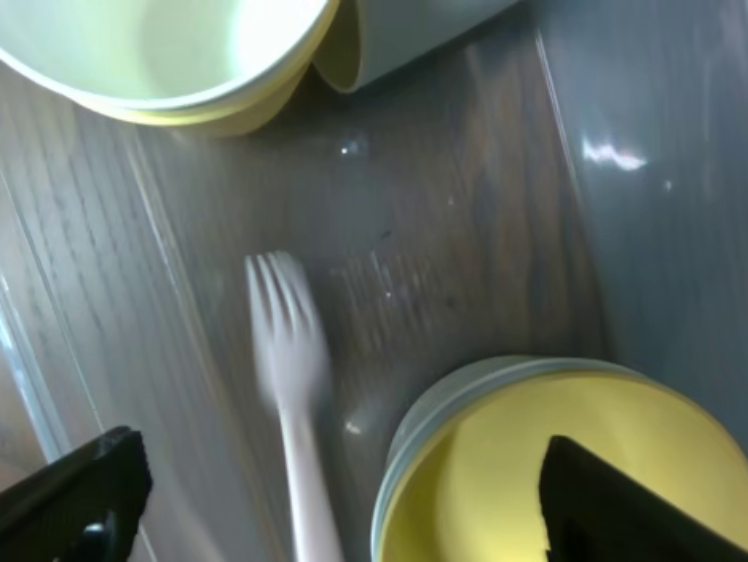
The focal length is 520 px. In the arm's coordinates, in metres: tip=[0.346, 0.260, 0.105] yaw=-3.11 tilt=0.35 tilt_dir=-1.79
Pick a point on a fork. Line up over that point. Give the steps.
Fork: pixel (289, 344)
Where the gripper would land: (311, 346)
Error right in the image ≈ -0.009 m
Error up in the image ≈ 0.001 m
Image right, in the arm's axes = (cos(yaw), sin(yaw)) = (cos(-3.11), sin(-3.11)) = (-1.000, -0.032)
Image up, in the arm's axes = (-sin(yaw), cos(yaw)) = (0.032, -1.000)
Move = error right × image right + error up × image up = -0.009 × (-1.000, -0.032) + 0.001 × (0.032, -1.000) = (0.009, -0.001) m
New position = tip + move = (0.346, 0.260) + (0.009, -0.001) = (0.355, 0.259) m
Length of the move = √(0.009² + (-0.001)²) = 0.009 m
Lined up before the move (within 0.02 m)? 0.009 < 0.02, so yes
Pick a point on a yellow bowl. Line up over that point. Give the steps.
Yellow bowl: pixel (456, 513)
Where the gripper would land: (311, 346)
Error right in the image ≈ 0.058 m
Error up in the image ≈ -0.066 m
Image right, in the arm's axes = (cos(yaw), sin(yaw)) = (cos(-3.11), sin(-3.11)) = (-1.000, -0.032)
Image up, in the arm's axes = (-sin(yaw), cos(yaw)) = (0.032, -1.000)
Move = error right × image right + error up × image up = 0.058 × (-1.000, -0.032) + (-0.066) × (0.032, -1.000) = (-0.060, 0.064) m
New position = tip + move = (0.346, 0.260) + (-0.060, 0.064) = (0.286, 0.324) m
Length of the move = √((-0.060)² + 0.064²) = 0.088 m
Lined up before the move (within 0.02 m)? 0.088 ≥ 0.02, so no
